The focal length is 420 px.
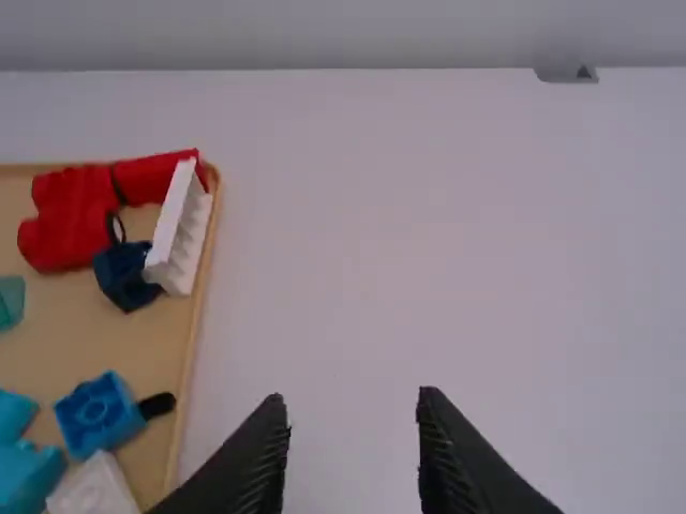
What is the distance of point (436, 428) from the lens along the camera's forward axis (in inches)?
3.00

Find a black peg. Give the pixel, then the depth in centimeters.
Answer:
(158, 405), 23.6 centimeters

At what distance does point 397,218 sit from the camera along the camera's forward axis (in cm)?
33.4

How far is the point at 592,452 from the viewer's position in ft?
0.76

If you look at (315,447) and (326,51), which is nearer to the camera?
(315,447)

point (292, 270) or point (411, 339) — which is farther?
point (292, 270)

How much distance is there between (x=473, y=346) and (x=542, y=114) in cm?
27.9

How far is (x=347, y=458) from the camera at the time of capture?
22.9cm

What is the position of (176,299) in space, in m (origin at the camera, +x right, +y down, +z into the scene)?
(-0.120, 0.026, 0.284)

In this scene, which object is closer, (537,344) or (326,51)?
(537,344)

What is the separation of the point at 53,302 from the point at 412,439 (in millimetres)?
252

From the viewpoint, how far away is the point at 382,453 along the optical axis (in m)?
0.23

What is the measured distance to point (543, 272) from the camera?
0.996ft

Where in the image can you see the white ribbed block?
[177, 229]

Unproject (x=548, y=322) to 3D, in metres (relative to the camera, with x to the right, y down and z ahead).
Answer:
(0.132, 0.042, 0.280)

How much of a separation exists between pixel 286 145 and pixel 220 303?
173 mm

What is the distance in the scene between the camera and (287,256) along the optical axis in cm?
31.1

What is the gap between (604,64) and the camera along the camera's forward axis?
0.50m

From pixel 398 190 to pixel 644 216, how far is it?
202 mm
